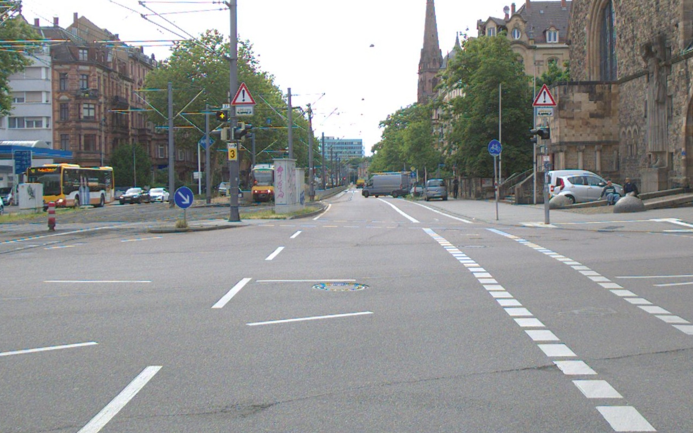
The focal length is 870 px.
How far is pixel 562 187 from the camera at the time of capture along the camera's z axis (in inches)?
1706

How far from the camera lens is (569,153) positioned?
5138 centimetres

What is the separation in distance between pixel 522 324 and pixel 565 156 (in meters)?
44.2

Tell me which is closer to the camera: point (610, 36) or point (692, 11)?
point (692, 11)

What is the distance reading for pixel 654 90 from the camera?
43118 millimetres

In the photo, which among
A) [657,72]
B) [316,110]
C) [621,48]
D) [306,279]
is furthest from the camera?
[316,110]

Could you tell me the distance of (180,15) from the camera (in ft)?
100

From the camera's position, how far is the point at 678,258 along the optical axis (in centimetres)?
1515

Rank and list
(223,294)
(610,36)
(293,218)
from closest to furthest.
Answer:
(223,294)
(293,218)
(610,36)

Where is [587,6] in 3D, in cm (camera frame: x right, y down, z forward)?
(1603, -1336, 5688)

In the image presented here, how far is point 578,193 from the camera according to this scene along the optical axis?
43.2 metres

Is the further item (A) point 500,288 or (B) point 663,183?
(B) point 663,183

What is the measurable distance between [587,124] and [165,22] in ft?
97.0

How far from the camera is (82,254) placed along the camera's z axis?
17857 mm

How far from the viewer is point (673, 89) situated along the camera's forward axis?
1652 inches

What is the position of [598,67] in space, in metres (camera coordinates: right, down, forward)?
(16.84, -9.50, 57.05)

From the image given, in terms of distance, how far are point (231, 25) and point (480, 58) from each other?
42786mm

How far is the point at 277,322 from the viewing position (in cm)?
907

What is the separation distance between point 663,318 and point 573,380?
10.6 ft

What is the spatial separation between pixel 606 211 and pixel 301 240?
60.2 feet

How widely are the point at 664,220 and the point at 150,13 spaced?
18669mm

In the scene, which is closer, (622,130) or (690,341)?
(690,341)

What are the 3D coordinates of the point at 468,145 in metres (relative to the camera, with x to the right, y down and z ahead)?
(9.36, -5.13, 65.98)
